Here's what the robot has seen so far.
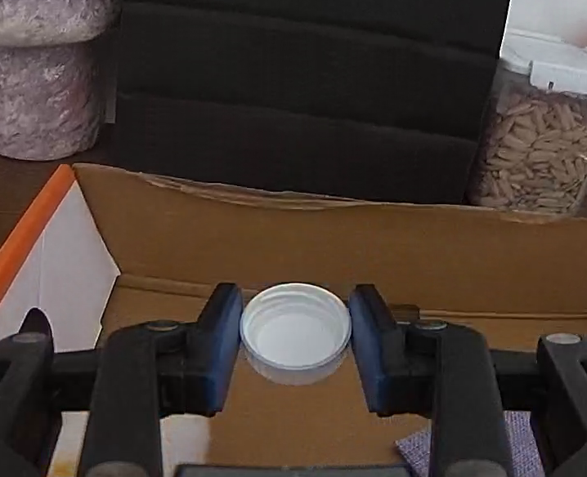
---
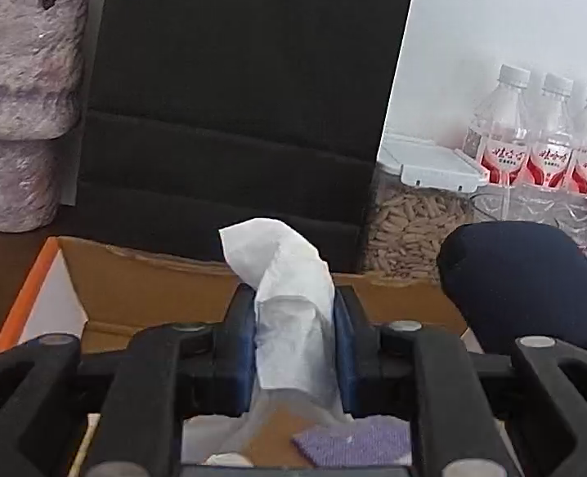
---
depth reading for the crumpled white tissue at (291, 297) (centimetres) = 12.6
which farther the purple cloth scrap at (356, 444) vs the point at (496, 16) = point at (496, 16)
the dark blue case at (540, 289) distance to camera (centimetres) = 19.5
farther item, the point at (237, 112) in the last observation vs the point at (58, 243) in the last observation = point at (237, 112) in the last observation
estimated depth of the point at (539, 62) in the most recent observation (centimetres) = 63.2
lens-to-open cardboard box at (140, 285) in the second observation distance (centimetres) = 41.6
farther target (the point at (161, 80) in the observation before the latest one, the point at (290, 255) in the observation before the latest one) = point at (161, 80) in the observation before the latest one
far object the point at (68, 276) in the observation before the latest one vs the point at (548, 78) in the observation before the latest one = point at (548, 78) in the observation before the latest one
